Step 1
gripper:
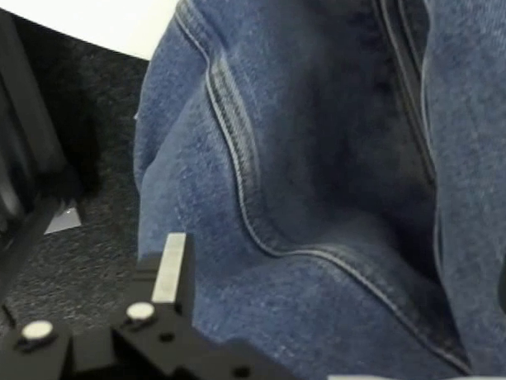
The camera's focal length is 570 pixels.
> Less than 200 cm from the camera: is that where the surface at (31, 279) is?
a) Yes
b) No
a
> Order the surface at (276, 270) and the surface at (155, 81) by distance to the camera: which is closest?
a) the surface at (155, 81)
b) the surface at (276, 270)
b
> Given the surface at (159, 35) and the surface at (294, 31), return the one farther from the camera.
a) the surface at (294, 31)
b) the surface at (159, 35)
b
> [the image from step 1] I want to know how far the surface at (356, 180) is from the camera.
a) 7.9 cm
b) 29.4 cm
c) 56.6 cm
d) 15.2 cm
b
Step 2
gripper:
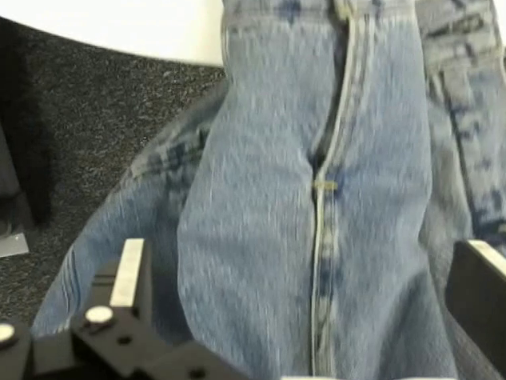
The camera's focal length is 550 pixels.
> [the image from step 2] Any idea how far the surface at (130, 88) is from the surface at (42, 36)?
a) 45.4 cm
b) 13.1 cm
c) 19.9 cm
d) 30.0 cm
c
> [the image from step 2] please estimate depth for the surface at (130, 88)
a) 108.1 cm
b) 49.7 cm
a
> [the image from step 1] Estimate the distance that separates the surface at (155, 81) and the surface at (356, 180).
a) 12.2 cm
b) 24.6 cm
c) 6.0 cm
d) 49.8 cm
a
